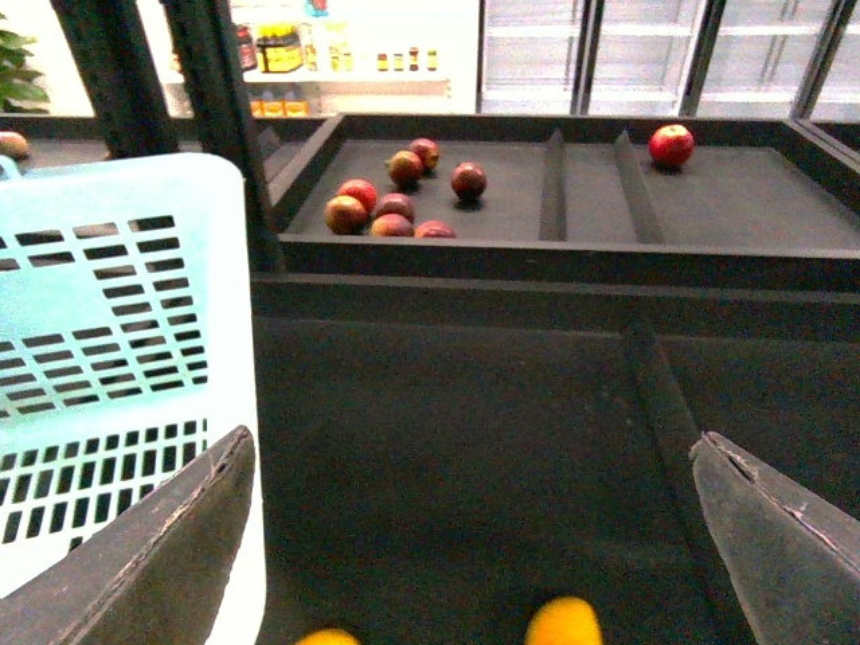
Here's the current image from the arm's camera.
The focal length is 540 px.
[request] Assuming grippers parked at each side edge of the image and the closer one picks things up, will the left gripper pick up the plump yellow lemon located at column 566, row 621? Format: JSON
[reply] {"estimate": "no"}
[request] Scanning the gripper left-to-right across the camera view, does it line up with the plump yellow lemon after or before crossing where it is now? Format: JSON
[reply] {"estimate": "after"}
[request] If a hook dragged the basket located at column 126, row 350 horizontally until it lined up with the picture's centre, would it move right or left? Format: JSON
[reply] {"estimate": "right"}
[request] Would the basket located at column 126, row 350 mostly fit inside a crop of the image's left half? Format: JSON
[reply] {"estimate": "yes"}
